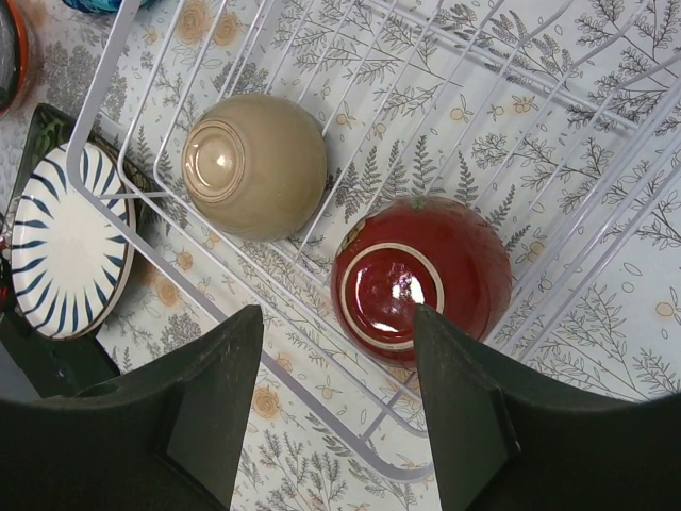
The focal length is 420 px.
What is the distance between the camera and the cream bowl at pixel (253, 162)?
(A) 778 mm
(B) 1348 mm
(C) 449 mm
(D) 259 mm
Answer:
(D)
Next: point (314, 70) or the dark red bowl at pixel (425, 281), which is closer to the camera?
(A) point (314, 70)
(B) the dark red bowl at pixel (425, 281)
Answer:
(B)
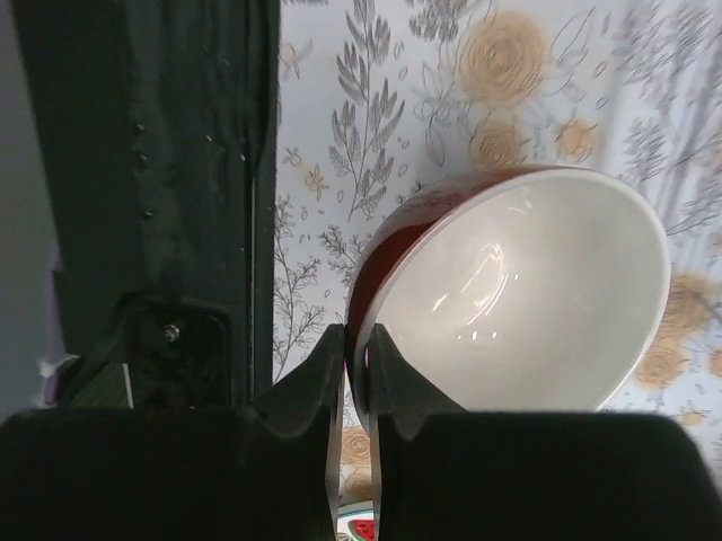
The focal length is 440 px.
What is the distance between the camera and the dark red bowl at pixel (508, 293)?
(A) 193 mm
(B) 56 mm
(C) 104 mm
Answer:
(A)
